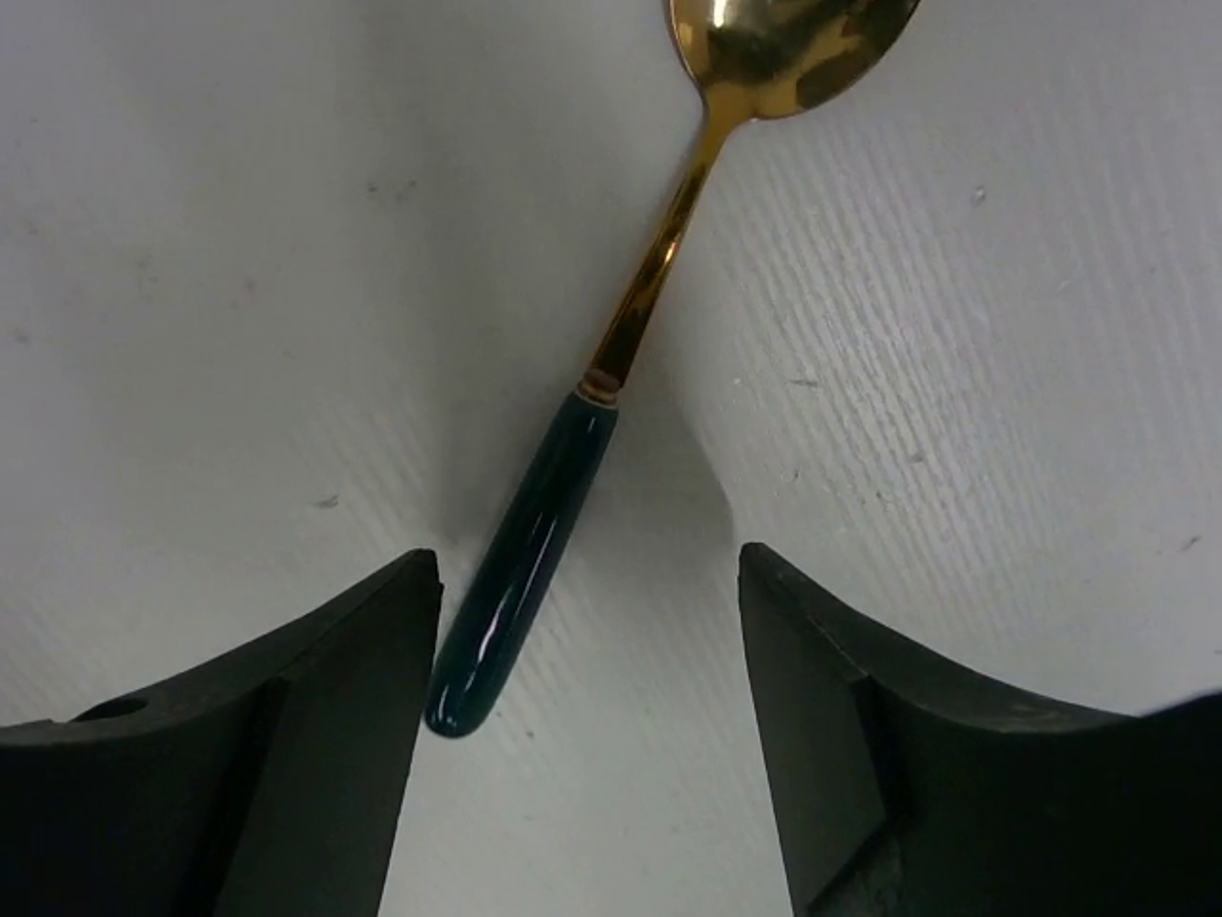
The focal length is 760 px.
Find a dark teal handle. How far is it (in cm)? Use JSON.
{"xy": [485, 639], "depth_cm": 16.0}
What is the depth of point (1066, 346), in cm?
14.6
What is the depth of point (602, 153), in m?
0.14
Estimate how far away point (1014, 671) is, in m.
0.17
